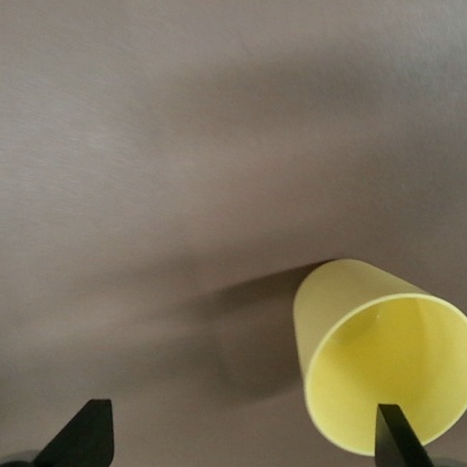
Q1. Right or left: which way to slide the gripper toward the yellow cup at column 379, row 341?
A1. right

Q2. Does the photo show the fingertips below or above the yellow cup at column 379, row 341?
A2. below

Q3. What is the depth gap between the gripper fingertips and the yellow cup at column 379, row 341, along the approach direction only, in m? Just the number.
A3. 0.091

